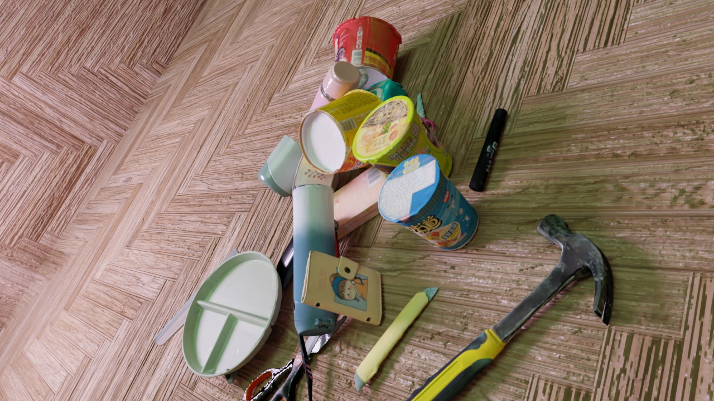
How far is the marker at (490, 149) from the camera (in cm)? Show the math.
Opposite edges: (502, 108), (475, 191)
Real size across the line of sight ≈ 12.2 cm
Apparent size = √((502 - 475)² + (191 - 108)²) = 87 px
Focal length ≈ 510 px
Distance from the camera = focal length · real size / apparent size = 510 · 12.2 / 87 = 71.5 cm
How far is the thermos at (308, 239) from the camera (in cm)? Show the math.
Opposite edges: (313, 184), (316, 335)
Real size across the line of sight ≈ 22.5 cm
Apparent size = √((316 - 313)² + (335 - 184)²) = 151 px
Distance from the camera = focal length · real size / apparent size = 510 · 22.5 / 151 = 76.0 cm
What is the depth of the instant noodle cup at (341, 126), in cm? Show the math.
Opposite edges: (349, 91), (349, 170)
Real size across the line of sight ≈ 13.3 cm
Apparent size = 170 - 91 = 79 px
Distance from the camera = focal length · real size / apparent size = 510 · 13.3 / 79 = 85.9 cm
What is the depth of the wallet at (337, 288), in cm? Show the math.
Opposite edges: (305, 275), (381, 297)
Real size across the line of sight ≈ 11.0 cm
Apparent size = √((381 - 305)² + (297 - 275)²) = 79 px
Distance from the camera = focal length · real size / apparent size = 510 · 11.0 / 79 = 71.0 cm
